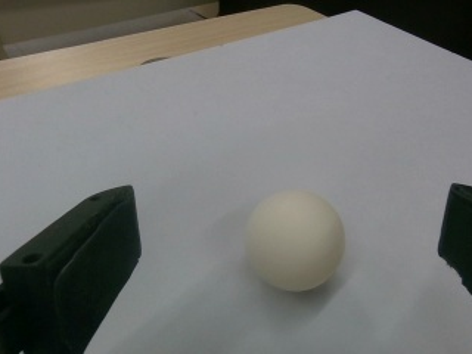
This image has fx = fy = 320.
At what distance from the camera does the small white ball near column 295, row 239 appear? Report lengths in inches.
4.4in

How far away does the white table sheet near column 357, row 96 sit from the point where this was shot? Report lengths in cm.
24.3cm

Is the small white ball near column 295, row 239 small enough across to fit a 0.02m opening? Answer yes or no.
no

